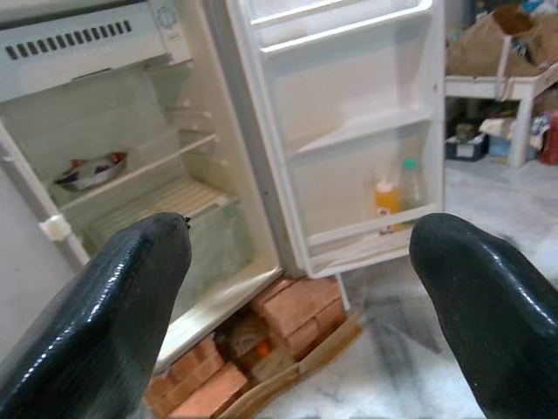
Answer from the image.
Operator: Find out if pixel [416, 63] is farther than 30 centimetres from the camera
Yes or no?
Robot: yes
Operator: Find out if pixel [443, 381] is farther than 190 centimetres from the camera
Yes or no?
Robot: no
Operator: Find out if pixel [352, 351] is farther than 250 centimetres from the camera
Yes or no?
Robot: no
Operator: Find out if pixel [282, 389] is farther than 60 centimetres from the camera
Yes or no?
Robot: yes
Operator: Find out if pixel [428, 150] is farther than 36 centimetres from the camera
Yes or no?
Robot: yes
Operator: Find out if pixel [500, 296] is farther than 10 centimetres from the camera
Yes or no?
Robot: no
